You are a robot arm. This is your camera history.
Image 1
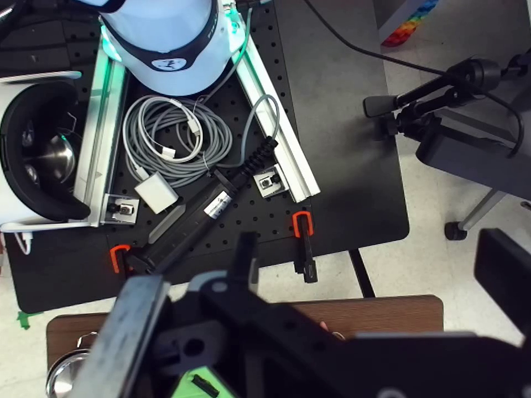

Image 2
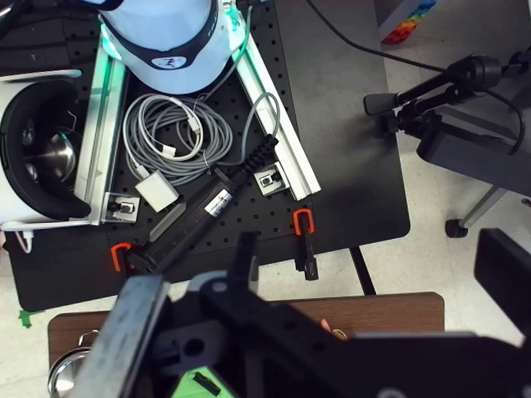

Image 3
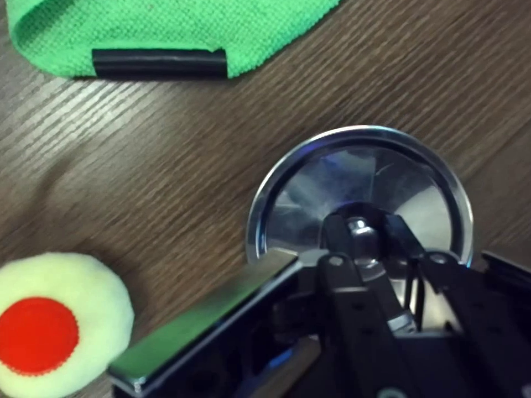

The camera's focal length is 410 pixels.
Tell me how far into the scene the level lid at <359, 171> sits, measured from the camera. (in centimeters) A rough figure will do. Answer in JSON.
{"estimate_cm": 17}
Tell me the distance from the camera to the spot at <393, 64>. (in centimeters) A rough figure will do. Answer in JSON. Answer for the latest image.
{"estimate_cm": 17}
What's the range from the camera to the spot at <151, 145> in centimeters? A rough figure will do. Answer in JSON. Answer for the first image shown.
{"estimate_cm": 58}
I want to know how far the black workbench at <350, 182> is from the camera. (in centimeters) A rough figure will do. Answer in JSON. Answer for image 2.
{"estimate_cm": 64}
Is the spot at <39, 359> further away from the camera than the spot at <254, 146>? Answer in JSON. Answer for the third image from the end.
{"estimate": true}
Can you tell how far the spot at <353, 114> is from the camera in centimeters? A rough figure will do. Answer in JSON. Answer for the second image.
{"estimate_cm": 63}
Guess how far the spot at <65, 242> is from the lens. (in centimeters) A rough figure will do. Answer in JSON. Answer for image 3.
{"estimate_cm": 18}
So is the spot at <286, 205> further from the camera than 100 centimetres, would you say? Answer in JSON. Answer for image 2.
{"estimate": false}
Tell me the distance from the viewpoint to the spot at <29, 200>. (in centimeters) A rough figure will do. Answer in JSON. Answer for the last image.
{"estimate_cm": 18}
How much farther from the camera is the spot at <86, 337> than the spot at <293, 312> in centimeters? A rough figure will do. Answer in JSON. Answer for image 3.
{"estimate_cm": 4}
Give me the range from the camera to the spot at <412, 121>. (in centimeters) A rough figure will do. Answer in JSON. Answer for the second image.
{"estimate_cm": 54}
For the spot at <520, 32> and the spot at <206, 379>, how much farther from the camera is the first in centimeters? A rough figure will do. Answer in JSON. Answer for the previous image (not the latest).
{"estimate_cm": 74}
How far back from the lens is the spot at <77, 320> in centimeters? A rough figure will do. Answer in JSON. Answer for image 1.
{"estimate_cm": 63}
